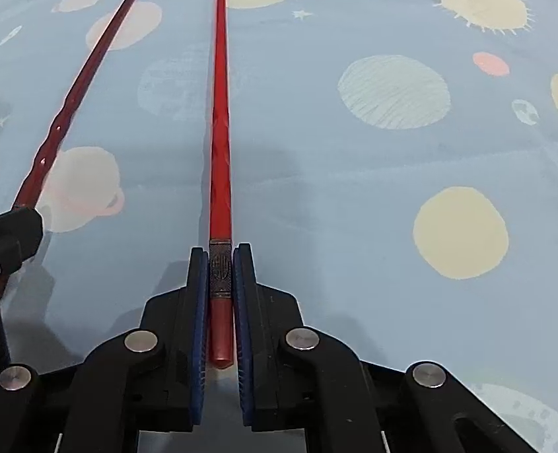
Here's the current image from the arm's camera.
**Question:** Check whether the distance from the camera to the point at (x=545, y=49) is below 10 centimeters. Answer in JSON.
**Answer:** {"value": false}

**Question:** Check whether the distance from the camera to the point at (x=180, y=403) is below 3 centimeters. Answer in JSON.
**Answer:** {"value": false}

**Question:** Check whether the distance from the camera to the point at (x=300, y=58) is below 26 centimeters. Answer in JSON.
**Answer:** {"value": true}

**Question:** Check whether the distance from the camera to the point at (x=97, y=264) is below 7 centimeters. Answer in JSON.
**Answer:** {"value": false}

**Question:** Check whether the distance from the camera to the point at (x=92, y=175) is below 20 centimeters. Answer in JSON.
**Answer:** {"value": true}

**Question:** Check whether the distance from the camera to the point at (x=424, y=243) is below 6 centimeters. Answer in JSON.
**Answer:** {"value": false}

